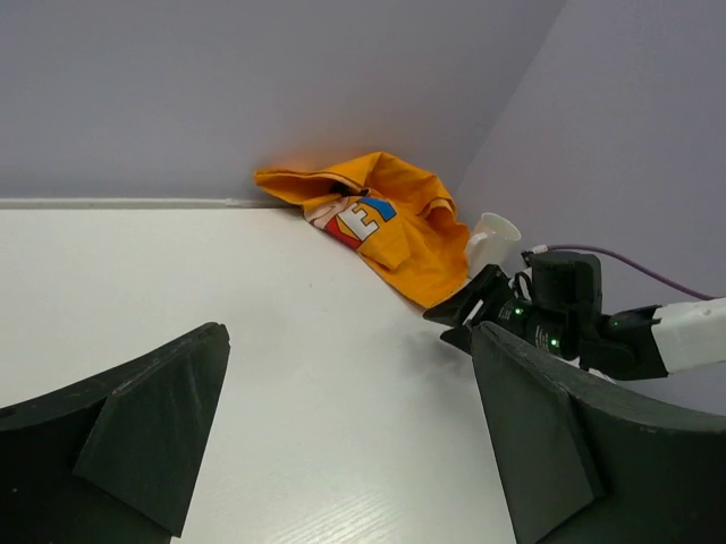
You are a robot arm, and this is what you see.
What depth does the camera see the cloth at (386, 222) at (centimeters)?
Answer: Estimated at 76.4 cm.
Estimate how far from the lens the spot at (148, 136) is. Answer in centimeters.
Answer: Depth: 61.5 cm.
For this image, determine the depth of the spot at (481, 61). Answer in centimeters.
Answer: Estimated at 83.8 cm.
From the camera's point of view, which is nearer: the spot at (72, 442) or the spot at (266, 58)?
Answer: The spot at (72, 442), by the look of it.
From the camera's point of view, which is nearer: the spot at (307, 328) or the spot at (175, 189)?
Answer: The spot at (307, 328), I think.
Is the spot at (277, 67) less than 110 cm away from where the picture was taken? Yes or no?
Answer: yes
